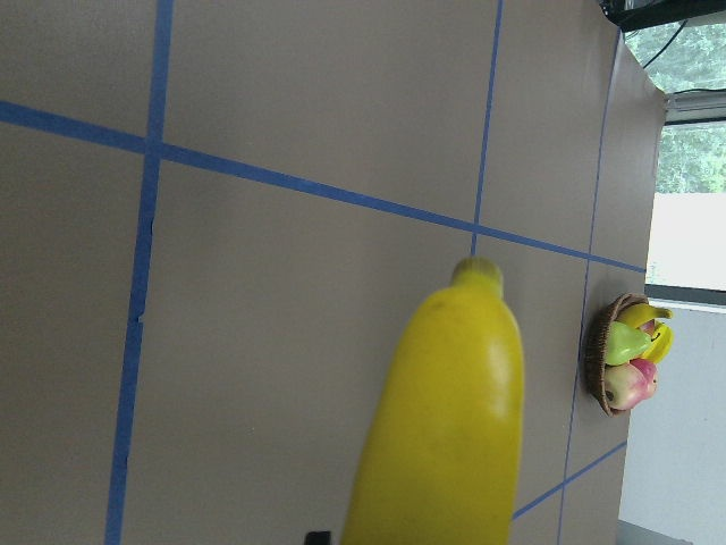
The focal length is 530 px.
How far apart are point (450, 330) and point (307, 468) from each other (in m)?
0.353

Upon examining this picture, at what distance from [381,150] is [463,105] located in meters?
0.149

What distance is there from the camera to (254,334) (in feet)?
1.270

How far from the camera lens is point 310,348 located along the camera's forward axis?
0.431 m

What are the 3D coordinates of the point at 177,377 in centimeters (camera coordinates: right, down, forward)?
(-12.1, 6.7, 34.4)

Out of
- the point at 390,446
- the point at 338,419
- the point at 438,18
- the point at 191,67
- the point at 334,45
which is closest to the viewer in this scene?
the point at 390,446

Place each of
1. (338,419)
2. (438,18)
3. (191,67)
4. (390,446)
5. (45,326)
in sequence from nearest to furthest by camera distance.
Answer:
(390,446) < (45,326) < (191,67) < (338,419) < (438,18)

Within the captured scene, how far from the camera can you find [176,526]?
1.158 ft

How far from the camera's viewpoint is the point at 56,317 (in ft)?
0.936

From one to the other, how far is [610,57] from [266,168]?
0.777 meters

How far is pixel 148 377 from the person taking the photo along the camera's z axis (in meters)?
0.328

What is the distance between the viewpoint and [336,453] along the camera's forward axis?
0.467 meters

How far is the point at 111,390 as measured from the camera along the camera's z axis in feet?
1.022

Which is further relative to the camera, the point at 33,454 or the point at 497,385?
the point at 33,454

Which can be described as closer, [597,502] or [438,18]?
[438,18]

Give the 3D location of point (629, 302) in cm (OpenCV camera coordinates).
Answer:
(50.8, 5.3, 100.5)

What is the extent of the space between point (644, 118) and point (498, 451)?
1.170 metres

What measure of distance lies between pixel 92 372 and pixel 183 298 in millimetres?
69

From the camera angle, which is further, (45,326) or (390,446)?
(45,326)

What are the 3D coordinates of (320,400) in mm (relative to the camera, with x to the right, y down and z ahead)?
(-36, 106, 446)

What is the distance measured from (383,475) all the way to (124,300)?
248 millimetres

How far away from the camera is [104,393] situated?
309 mm

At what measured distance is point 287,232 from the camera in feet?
1.317
